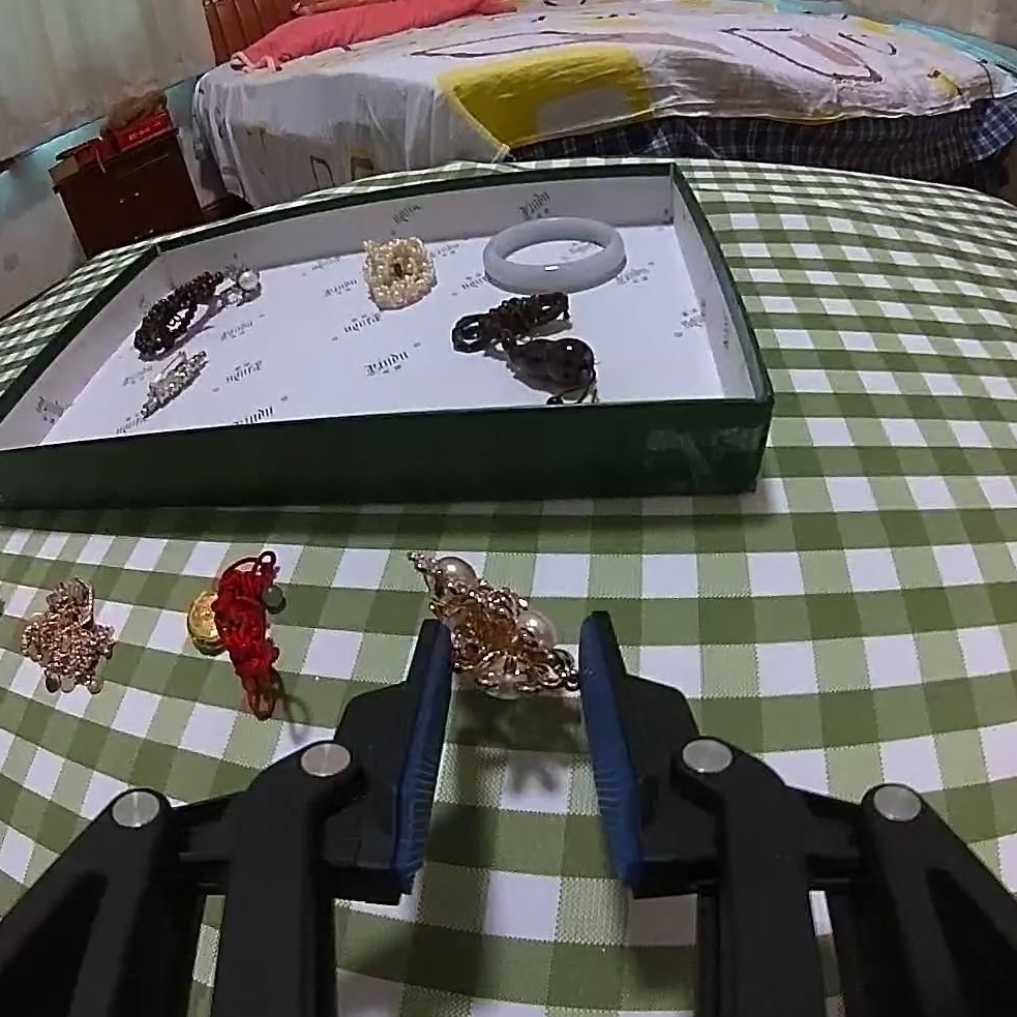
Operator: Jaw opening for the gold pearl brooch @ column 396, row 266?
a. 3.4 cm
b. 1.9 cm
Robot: a. 3.4 cm
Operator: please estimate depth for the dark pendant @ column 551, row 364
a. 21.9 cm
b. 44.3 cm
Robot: a. 21.9 cm
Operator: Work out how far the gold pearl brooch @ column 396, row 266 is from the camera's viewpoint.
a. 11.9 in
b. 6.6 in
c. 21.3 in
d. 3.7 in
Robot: a. 11.9 in
